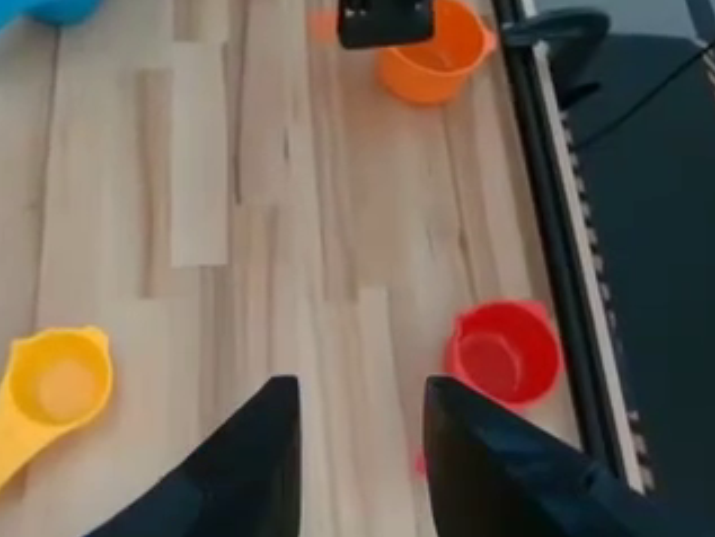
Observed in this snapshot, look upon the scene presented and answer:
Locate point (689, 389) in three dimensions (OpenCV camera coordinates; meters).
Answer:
(0.673, 0.247, 1.547)

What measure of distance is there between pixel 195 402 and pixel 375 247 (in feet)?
0.600

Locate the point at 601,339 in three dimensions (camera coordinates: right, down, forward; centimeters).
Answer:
(18.3, 5.4, 57.1)

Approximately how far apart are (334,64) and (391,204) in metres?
0.140

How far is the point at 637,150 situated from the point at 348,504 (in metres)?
1.502

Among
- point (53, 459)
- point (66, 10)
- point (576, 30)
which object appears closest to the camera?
point (53, 459)

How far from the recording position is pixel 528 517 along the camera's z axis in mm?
71

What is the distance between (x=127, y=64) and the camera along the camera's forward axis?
59.2 cm

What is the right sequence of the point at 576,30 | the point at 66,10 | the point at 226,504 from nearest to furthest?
the point at 226,504 → the point at 66,10 → the point at 576,30

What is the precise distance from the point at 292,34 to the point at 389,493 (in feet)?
1.277

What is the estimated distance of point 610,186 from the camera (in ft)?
5.614

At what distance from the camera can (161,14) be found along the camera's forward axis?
618 mm

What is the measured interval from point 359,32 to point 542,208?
0.253 meters

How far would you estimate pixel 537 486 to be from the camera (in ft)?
0.237

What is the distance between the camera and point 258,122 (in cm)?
59.6

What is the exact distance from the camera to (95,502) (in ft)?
1.506

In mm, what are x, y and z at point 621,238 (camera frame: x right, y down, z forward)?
(575, -66, 1660)

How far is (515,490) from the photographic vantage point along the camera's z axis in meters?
0.073

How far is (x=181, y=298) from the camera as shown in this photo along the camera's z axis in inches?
20.64

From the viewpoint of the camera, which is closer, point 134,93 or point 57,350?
point 57,350

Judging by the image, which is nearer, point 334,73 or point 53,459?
point 53,459

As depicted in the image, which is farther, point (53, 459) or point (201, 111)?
point (201, 111)

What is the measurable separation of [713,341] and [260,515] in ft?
5.644
